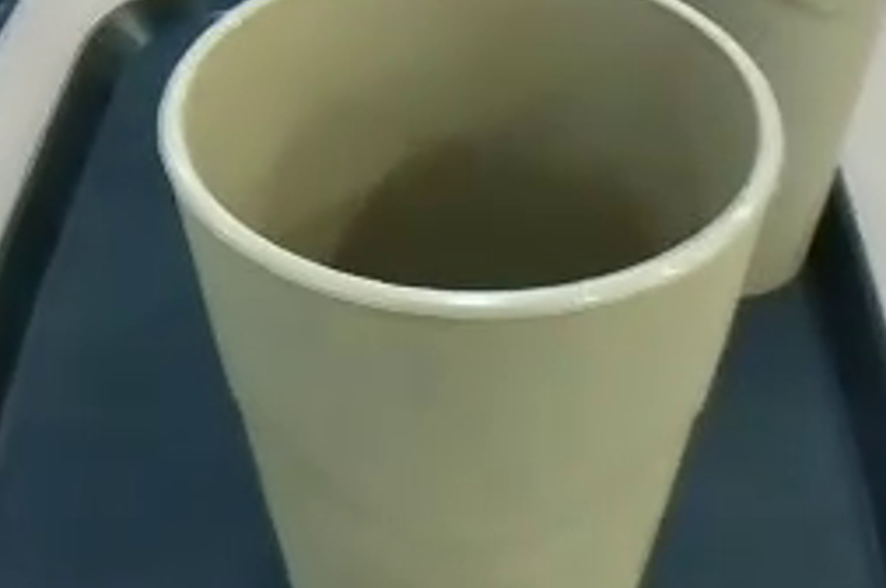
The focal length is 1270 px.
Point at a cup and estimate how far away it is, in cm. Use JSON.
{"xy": [474, 176], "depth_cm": 22.9}
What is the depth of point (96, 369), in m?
0.348
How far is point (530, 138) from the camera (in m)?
0.220
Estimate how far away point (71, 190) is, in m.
0.397
